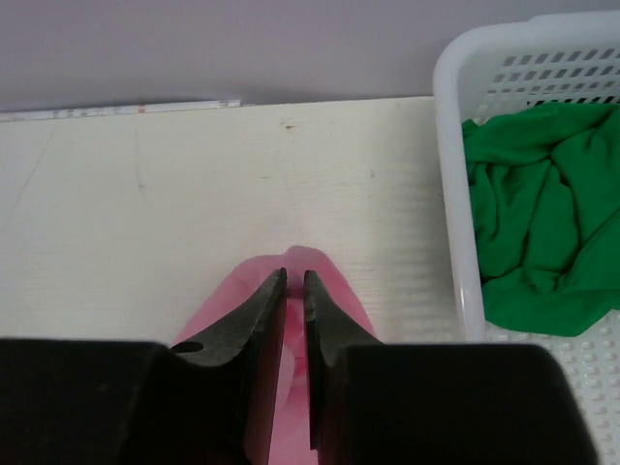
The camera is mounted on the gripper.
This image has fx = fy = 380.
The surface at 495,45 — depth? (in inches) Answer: ~8.8 in
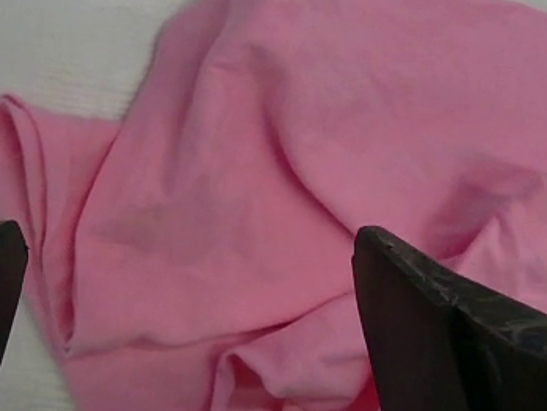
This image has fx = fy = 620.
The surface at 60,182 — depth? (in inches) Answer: ~9.1 in
